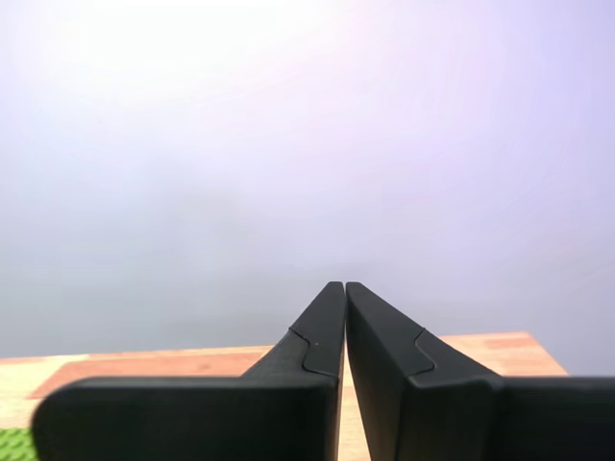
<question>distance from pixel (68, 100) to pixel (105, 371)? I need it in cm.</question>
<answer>78.2 cm.</answer>
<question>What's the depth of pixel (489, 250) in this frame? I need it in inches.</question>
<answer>40.1 in.</answer>
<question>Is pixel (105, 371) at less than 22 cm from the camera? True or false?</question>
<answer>False.</answer>
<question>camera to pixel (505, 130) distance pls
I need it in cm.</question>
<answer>93.3 cm.</answer>
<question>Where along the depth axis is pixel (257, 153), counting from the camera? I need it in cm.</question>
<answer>98.4 cm.</answer>
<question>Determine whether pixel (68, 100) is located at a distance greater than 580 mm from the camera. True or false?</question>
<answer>True.</answer>
